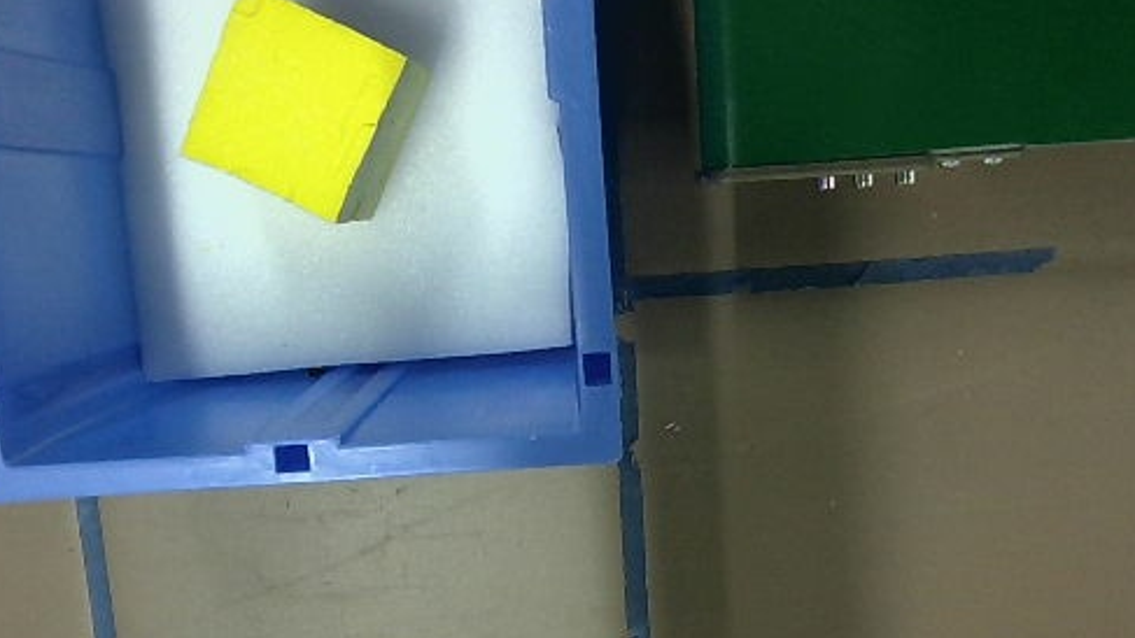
To grasp the yellow foam block, what opening width is needed in millimetres? Answer in JSON.
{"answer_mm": 65}
Find the real distance, not the image one, between the yellow foam block at pixel 308,103 and the blue bin at pixel 64,417. In millimetres, please. Answer in JSON.
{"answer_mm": 135}
